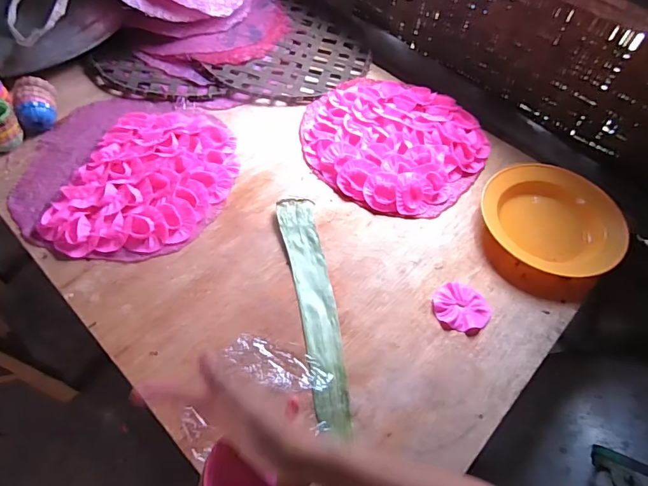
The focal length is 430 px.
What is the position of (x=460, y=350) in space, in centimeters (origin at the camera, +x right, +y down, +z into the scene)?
(18.3, 14.5, 57.6)

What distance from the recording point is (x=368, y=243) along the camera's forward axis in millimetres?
672

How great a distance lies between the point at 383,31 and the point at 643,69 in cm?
56.1

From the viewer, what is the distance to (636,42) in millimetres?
694

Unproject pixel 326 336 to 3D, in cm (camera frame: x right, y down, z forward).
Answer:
(0.3, 12.6, 57.5)

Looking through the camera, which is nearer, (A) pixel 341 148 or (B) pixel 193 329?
(B) pixel 193 329

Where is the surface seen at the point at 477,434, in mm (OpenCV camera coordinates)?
(182, 228, 509)

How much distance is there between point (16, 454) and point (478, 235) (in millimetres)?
1481

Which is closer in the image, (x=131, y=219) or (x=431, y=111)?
(x=131, y=219)

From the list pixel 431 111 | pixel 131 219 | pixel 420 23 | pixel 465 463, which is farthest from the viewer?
pixel 420 23

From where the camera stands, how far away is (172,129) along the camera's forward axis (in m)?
0.727

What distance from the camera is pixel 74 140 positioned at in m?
0.733

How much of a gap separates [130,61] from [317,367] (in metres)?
0.716

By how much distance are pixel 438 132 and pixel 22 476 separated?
1503mm

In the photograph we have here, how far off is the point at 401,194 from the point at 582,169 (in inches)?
16.42

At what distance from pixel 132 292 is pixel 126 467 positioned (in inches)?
38.31

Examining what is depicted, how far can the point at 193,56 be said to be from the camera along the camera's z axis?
0.849 meters

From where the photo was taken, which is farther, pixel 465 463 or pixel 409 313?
pixel 409 313

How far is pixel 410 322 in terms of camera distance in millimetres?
596

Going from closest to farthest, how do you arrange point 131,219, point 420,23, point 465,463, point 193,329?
1. point 465,463
2. point 193,329
3. point 131,219
4. point 420,23

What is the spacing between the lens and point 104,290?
58.7cm

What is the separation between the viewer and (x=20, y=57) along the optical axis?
2.502ft

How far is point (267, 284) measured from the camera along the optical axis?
618mm
